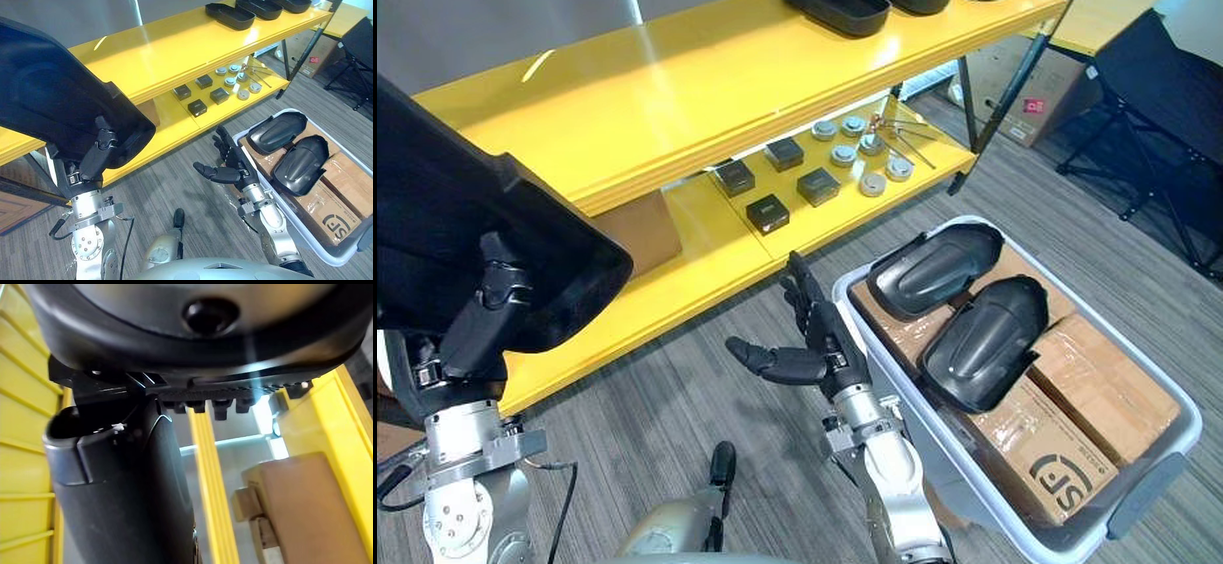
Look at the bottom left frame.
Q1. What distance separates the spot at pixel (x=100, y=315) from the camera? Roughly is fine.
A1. The spot at pixel (x=100, y=315) sits about 5 cm away.

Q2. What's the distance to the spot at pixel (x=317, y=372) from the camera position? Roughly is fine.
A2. The camera is 7 cm from the spot at pixel (x=317, y=372).

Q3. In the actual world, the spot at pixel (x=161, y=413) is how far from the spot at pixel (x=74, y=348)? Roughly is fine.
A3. Close to 4 cm.

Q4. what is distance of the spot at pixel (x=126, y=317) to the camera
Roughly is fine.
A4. It's roughly 5 cm from the lens.

